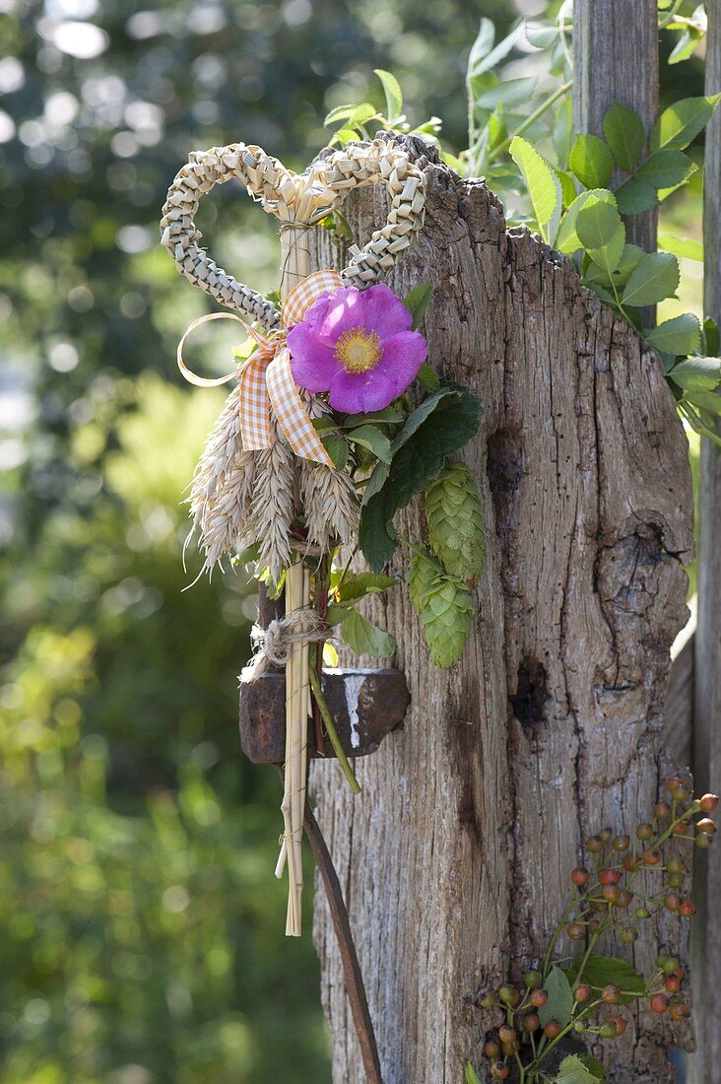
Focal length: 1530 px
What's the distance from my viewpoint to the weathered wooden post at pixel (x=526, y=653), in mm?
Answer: 747 mm.
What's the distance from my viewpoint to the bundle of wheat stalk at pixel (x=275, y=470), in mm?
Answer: 653 mm.
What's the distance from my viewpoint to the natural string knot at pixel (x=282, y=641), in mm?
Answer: 680 mm.
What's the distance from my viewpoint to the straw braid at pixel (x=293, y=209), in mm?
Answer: 671 mm.
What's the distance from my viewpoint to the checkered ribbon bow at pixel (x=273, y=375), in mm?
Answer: 643 mm.
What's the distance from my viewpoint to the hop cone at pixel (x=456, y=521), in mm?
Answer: 655 mm.
